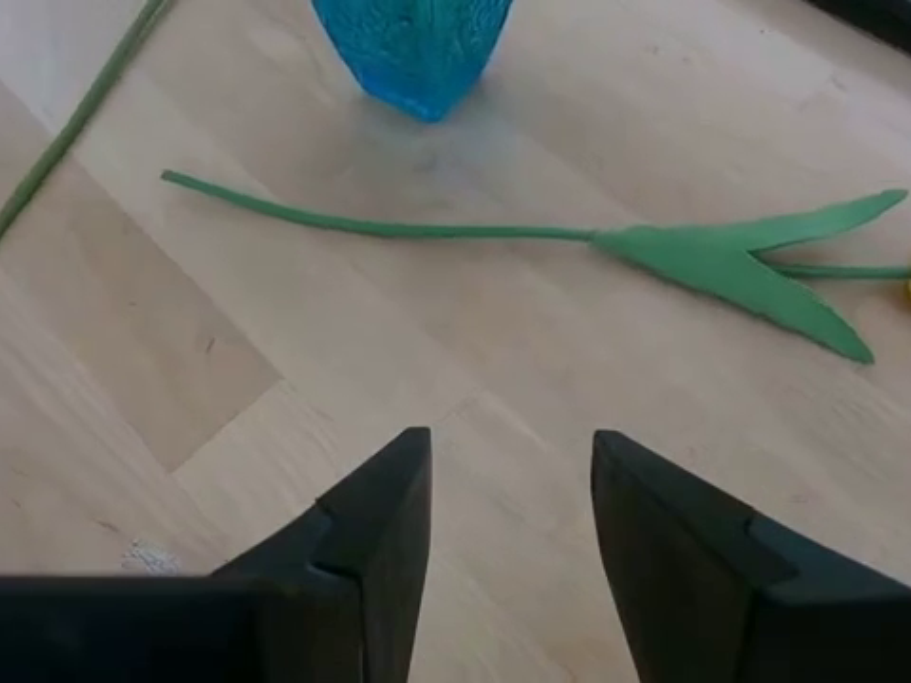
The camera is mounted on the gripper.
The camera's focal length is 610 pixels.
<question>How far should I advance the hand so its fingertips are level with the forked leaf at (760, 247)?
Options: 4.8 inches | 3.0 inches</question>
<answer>4.8 inches</answer>
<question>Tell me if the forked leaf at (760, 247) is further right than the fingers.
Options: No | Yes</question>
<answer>Yes</answer>
